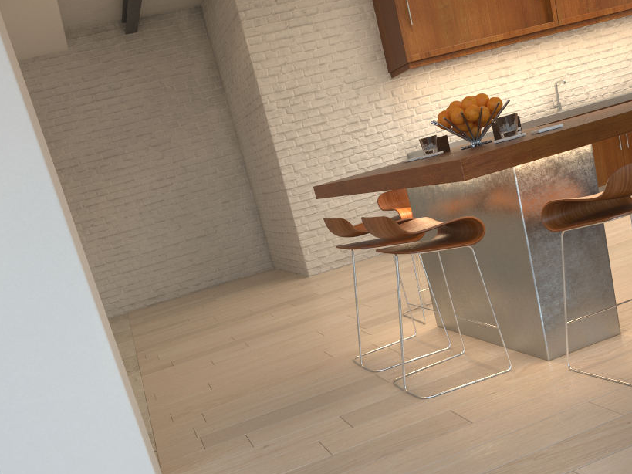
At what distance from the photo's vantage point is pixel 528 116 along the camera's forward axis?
7.46 metres

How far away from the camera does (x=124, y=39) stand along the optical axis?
776cm

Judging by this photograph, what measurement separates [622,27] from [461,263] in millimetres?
5710

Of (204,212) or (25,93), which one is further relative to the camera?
(204,212)

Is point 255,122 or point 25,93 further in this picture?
point 255,122

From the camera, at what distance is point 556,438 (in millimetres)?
2088

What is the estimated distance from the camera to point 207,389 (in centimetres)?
370

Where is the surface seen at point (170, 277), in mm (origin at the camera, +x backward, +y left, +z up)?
(-7914, 1700, -478)

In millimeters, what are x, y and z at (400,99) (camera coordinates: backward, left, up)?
(-7039, -851, 1356)

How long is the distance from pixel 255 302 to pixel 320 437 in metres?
3.62

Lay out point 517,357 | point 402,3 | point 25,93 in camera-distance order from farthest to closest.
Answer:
1. point 402,3
2. point 517,357
3. point 25,93

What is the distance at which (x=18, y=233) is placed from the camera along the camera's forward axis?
204cm

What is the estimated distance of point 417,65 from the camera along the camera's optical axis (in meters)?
6.60

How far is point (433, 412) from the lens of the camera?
2.55m

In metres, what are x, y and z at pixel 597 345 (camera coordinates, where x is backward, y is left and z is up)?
(-2.82, -1.20, -0.46)

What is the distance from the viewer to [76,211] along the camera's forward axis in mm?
7613

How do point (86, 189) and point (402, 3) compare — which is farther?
point (86, 189)

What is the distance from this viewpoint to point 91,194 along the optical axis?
25.1 ft

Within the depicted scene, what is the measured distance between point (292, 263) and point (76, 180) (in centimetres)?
258

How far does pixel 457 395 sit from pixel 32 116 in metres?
1.84

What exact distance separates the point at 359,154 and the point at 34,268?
511 centimetres

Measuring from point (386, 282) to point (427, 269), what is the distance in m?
1.80

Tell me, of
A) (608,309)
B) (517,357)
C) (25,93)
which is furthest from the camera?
(517,357)
